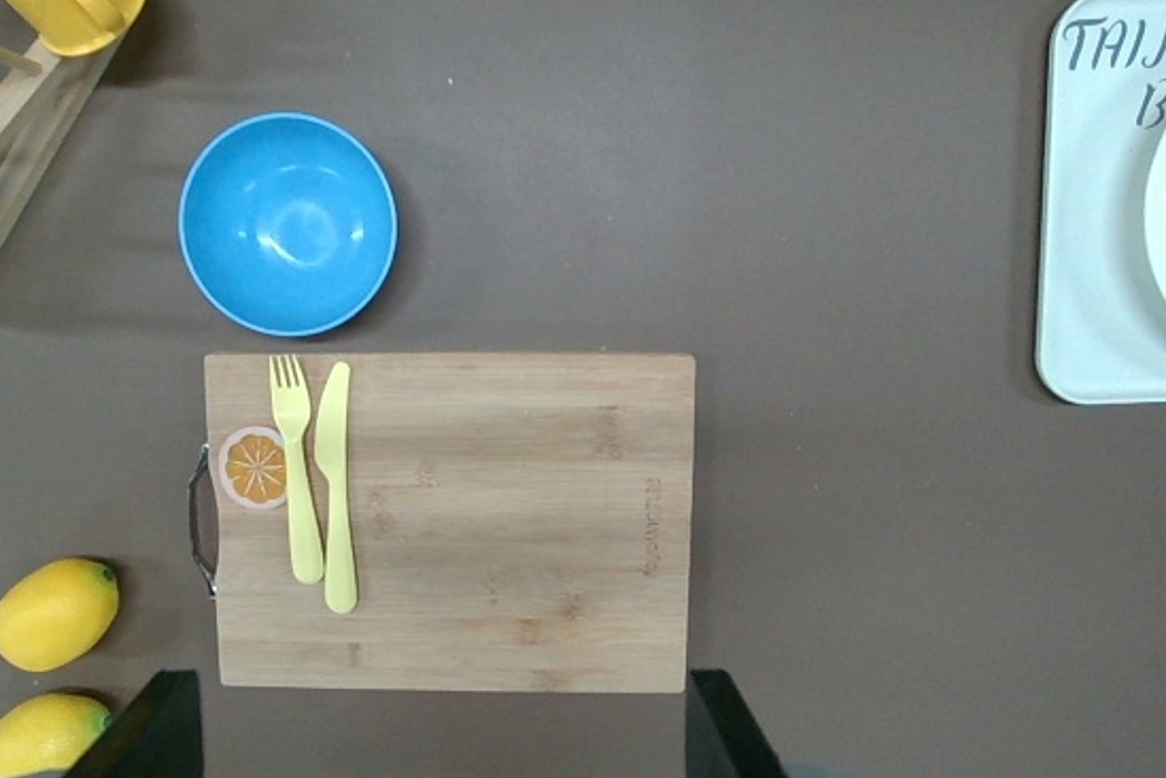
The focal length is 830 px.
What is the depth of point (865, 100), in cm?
52.8
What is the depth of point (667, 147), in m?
0.535
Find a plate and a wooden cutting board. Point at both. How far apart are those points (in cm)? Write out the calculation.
Plate: at (285, 207), depth ≈ 53.3 cm
Wooden cutting board: at (521, 483), depth ≈ 55.2 cm
Offset in the image plane ≈ 23.7 cm
Depth offset = 55.2 - 53.3 = 1.9 cm
Total distance = sqrt(offset in the image plane^2 + depth offset^2) = sqrt(23.7^2 + 1.9^2) = 23.8 cm
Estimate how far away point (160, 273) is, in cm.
55.5
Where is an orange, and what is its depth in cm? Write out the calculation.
Position in the image: (251, 472)
Edges: (252, 426), (252, 509)
Size in pixels = 509 - 426 = 83 px
Physical size ≈ 5.7 cm
Depth = focal length * physical size / size in pixels = 830 * 5.7 / 83 = 57.0 cm
